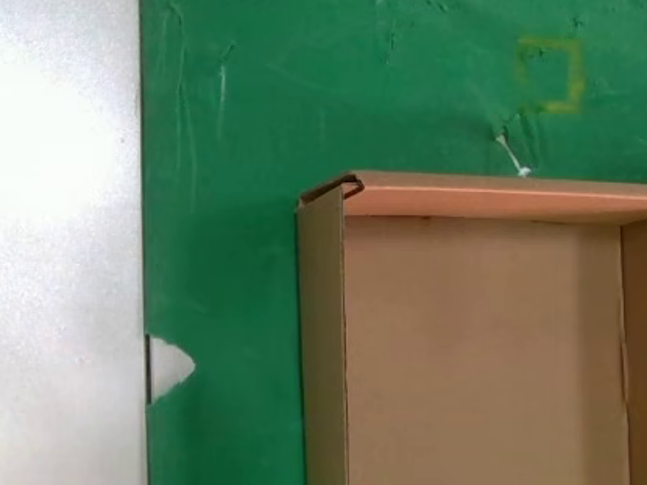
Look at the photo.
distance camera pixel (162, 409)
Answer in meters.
0.229 m.

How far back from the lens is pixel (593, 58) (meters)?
0.318 m.

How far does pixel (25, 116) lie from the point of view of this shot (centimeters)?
22.4 cm.

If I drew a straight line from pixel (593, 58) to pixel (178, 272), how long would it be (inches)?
9.3 in.

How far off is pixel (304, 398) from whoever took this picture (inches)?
9.7 in.

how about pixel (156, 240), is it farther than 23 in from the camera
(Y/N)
N.

